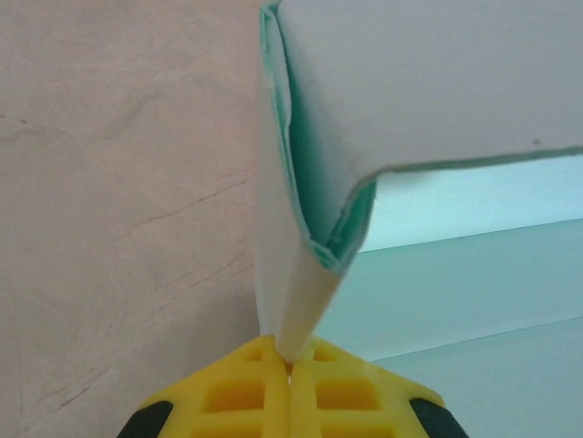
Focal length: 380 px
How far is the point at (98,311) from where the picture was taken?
Depth: 0.126 metres.
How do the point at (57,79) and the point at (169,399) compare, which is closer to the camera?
Going with the point at (169,399).
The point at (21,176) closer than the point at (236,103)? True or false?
true
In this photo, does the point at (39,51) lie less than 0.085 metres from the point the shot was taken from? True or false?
false
